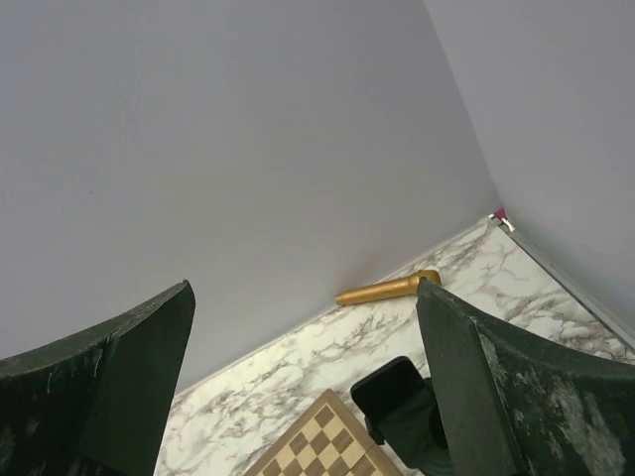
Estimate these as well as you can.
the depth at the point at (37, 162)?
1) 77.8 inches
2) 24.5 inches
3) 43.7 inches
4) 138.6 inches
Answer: 2) 24.5 inches
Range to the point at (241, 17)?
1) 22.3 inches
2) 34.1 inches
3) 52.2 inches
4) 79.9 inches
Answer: 1) 22.3 inches
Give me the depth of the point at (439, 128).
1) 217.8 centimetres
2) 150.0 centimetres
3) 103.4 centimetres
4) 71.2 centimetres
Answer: 4) 71.2 centimetres
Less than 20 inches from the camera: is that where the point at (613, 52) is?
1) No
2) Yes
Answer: 2) Yes
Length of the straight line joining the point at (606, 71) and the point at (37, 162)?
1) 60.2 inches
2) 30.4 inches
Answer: 2) 30.4 inches
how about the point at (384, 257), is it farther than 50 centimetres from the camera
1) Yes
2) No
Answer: 1) Yes
